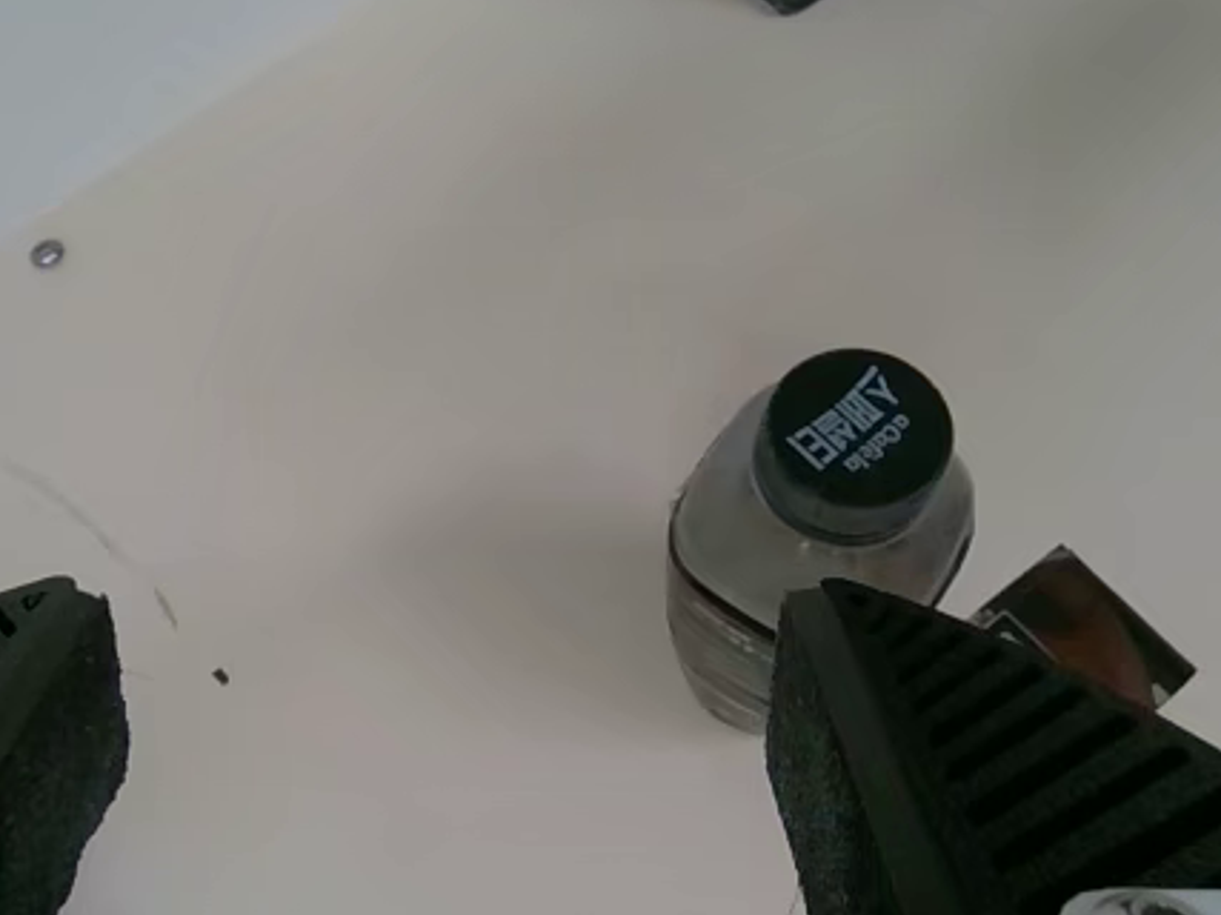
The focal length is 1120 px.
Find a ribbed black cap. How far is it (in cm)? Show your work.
Position in the image: (853, 441)
Edge pixels: (809, 532), (896, 358)
Size in pixels = sqrt((896 - 809)^2 + (532 - 358)^2) = 195 px
True size ≈ 4.1 cm
Distance = focal length * true size / size in pixels = 1120 * 4.1 / 195 = 23.5 cm
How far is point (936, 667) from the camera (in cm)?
10.3
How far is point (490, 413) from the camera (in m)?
0.43
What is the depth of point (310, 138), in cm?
48.4
